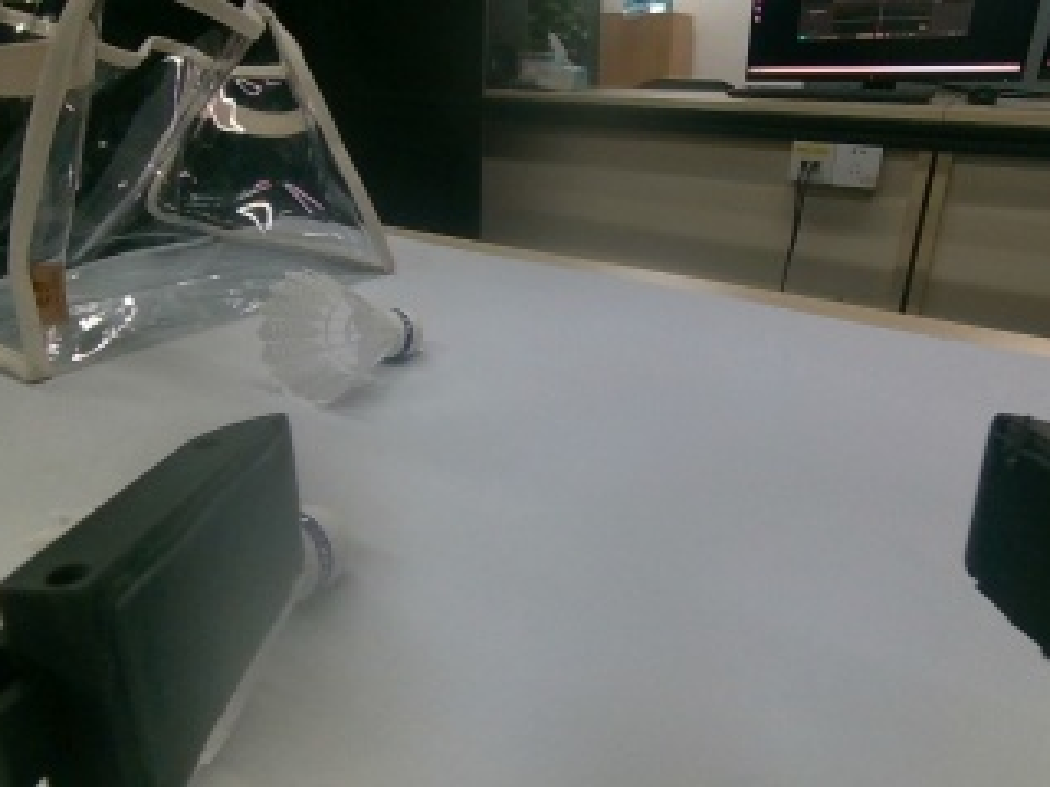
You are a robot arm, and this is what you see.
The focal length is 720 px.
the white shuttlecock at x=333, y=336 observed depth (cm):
32.2
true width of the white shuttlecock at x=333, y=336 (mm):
61
